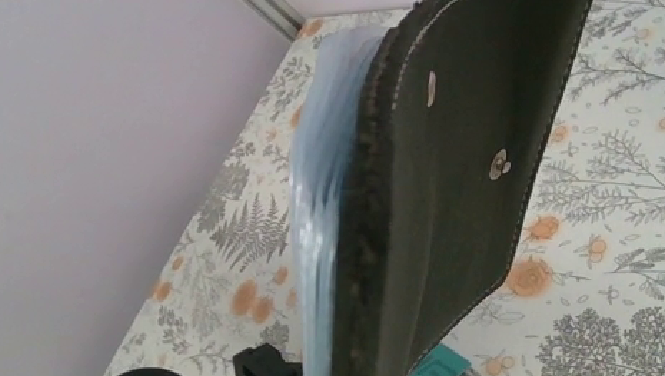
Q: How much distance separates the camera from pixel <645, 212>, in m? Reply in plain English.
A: The camera sees pixel <645, 212> at a depth of 0.397 m.
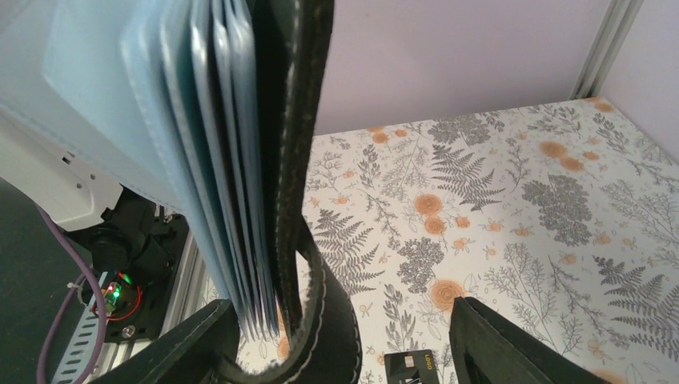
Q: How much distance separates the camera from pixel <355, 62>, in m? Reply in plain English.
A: The camera sees pixel <355, 62> at a depth of 0.600 m.
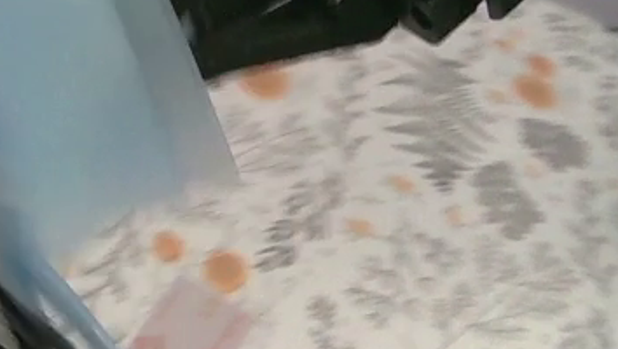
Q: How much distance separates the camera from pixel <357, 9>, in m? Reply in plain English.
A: The camera sees pixel <357, 9> at a depth of 0.193 m.
